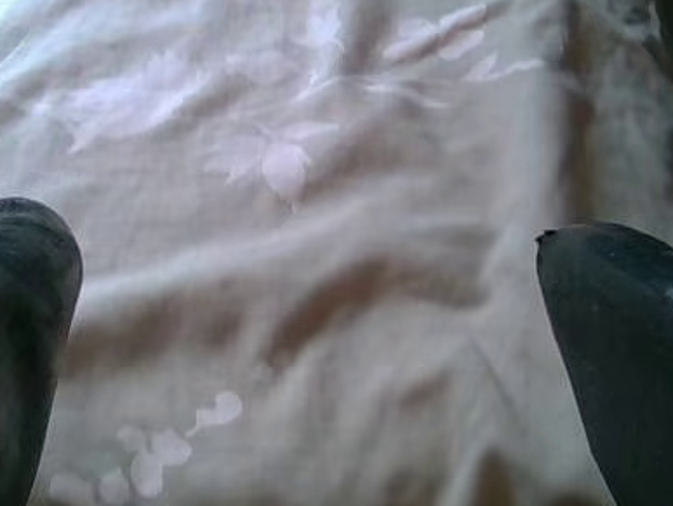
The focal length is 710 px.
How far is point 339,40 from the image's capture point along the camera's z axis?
0.972 ft

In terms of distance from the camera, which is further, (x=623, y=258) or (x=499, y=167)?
(x=499, y=167)

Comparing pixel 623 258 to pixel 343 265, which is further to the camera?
pixel 343 265

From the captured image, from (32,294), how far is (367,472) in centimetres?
13.6

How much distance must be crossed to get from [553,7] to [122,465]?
24.2 cm

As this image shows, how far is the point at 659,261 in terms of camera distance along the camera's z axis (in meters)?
0.082

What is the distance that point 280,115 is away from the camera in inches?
10.73

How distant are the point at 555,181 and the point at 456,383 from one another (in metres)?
0.081

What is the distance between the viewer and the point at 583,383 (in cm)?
9.4

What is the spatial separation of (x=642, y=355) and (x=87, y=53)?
28.8cm

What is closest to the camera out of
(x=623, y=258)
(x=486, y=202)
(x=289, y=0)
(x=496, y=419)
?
(x=623, y=258)

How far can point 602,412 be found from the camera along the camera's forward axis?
0.089 m

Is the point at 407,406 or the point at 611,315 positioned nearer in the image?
the point at 611,315

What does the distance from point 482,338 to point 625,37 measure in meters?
0.163

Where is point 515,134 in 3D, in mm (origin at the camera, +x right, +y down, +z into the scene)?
(64, -43, 254)

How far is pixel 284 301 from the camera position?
0.732 ft

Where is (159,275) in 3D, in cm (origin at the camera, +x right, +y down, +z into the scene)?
(-5.9, 0.8, 23.1)

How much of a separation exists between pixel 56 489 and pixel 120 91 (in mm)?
161

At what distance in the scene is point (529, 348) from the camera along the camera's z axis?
20.3 centimetres

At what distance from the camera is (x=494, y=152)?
0.822ft

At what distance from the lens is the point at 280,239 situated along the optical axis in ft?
0.777

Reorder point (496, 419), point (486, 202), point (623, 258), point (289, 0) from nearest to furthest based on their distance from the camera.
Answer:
point (623, 258) < point (496, 419) < point (486, 202) < point (289, 0)

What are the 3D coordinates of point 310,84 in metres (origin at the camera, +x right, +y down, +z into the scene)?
(-0.011, -0.069, 0.282)
